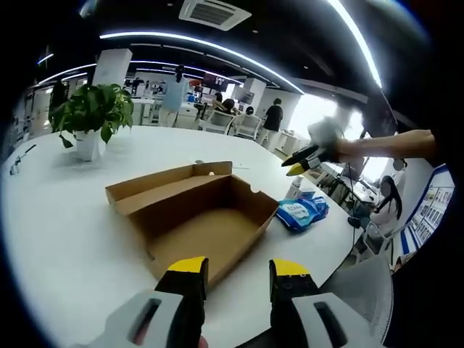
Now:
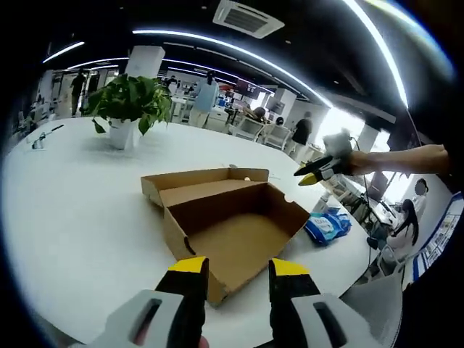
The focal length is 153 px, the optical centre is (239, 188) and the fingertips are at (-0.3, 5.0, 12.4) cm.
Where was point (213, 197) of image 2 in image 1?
[174, 197]
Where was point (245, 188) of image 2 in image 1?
[207, 184]
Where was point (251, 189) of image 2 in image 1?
[214, 184]
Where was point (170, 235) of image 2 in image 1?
[136, 242]
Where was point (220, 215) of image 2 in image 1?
[187, 214]
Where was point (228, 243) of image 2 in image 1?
[196, 243]
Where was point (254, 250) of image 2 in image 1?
[223, 246]
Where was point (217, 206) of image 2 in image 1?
[182, 206]
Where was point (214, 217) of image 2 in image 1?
[178, 217]
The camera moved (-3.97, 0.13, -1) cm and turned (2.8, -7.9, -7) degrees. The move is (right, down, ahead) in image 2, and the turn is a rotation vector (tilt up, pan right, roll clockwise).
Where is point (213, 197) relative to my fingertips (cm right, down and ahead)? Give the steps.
Same point in image 1: (174, 197)
Lens distortion: too large to triangulate
Estimated depth ≈ 29.9 cm
Right of the camera = (x - centre x) · depth / focal length = (213 - 239) · 29.9 / 153 = -5.1 cm
Down from the camera = (y - centre y) · depth / focal length = (197 - 188) · 29.9 / 153 = 1.8 cm
From the fingertips = (right, down, depth) - fingertips = (-5.1, 1.8, 29.9) - (-0.3, 5.0, 12.4) = (-4.8, -3.2, 17.5) cm
Would the fingertips close on that exact spot? no
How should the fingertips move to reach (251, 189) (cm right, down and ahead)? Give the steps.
Same point in image 1: (214, 184)
Lens distortion: small
With the camera's turn undone = (214, 184) rotated by (-2.8, 7.9, 7) degrees = (235, 190)
Shift in x = 235 - 251 = -16 px
Pixels from centre = 235 - 239 = -4 px
Depth = (focal length · move right - pixels from centre · move ahead) / shift = (153 · (-3.97) - (-4) · (-1)) / (-16) = (-607.41 - 4) / (-16) = -611.41 / (-16) = 38.2 cm
Right of the camera ≈ 3.2 cm
Down from the camera ≈ 0.3 cm
From the fingertips = (right, down, depth) - fingertips = (3.2, 0.3, 38.2) - (-0.3, 5.0, 12.4) = (3.5, -4.7, 25.8) cm
Would the fingertips close on that exact spot? no
